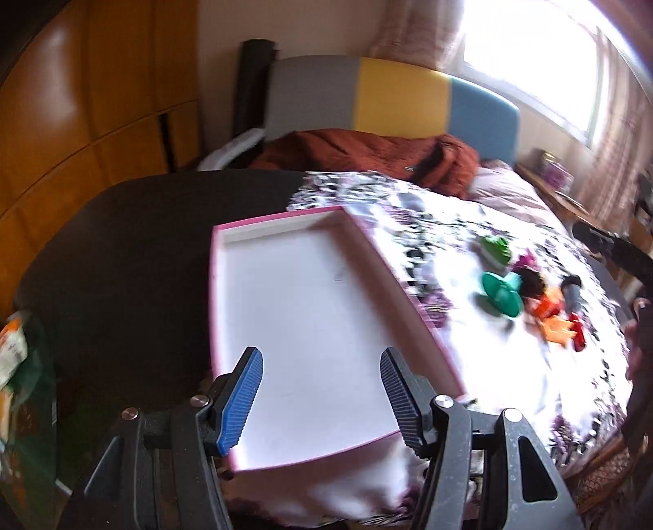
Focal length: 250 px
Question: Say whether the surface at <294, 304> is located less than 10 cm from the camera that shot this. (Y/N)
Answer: N

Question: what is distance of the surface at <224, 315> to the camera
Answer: 24.9 cm

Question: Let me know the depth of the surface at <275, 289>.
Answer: 27.9 cm

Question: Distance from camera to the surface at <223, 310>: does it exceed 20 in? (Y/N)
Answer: N

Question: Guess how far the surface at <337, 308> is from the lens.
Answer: 26.4 cm

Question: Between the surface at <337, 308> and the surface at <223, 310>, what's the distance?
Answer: 12.2 cm

